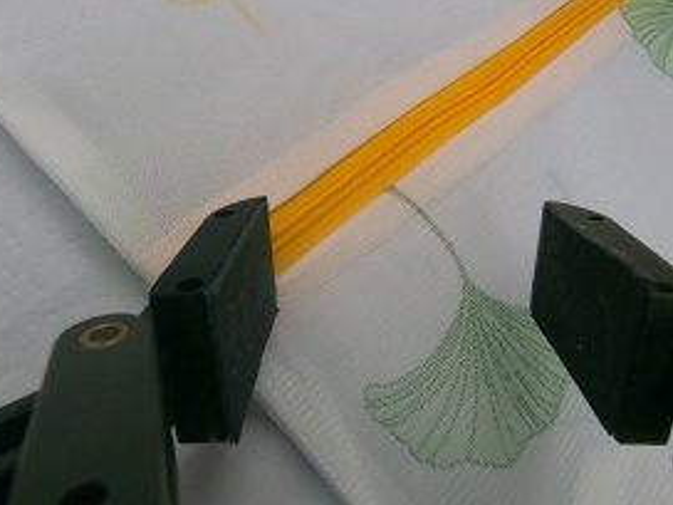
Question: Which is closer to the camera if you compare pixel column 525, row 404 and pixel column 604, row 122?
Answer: pixel column 525, row 404

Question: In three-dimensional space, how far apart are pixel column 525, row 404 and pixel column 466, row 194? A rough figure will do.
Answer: about 5 centimetres

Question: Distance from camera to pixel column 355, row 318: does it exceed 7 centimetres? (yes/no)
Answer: yes

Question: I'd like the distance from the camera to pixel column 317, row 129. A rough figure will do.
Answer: about 13 centimetres

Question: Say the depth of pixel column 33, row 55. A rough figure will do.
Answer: about 13 centimetres

